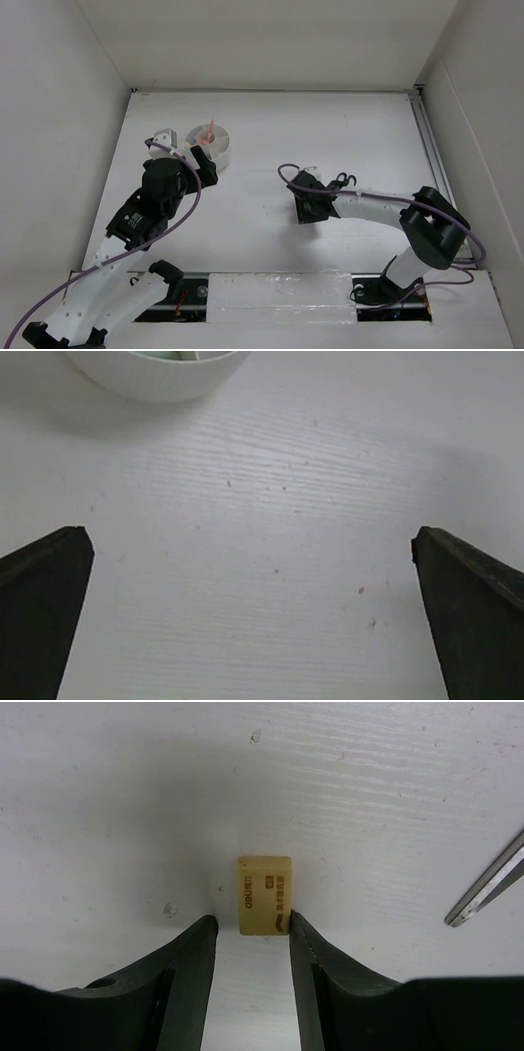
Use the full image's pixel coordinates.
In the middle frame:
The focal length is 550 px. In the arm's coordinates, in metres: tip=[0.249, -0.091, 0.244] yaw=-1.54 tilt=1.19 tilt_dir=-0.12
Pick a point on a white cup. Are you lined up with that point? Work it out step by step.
White cup: at (160, 377)
Going straight down, the gripper lands at: (145, 592)
Offset right in the picture ≈ -0.007 m (measured parallel to the ground, though from here the point appears right of the landing spot)
Offset up in the picture ≈ 0.124 m
Picture right, in the arm's axes = (cos(yaw), sin(yaw)) = (cos(-1.54), sin(-1.54)) = (0.031, -1.000)
Picture up, in the arm's axes = (-sin(yaw), cos(yaw)) = (1.000, 0.031)
Move = offset right × picture right + offset up × picture up = -0.007 × (0.031, -1.000) + 0.124 × (1.000, 0.031) = (0.124, 0.011) m
New position = tip + move = (0.249, -0.091) + (0.124, 0.011) = (0.373, -0.080) m
Distance to move = √(0.124² + 0.011²) = 0.124 m
Lined up (within 0.02 m)? 0.124 ≥ 0.02, so no
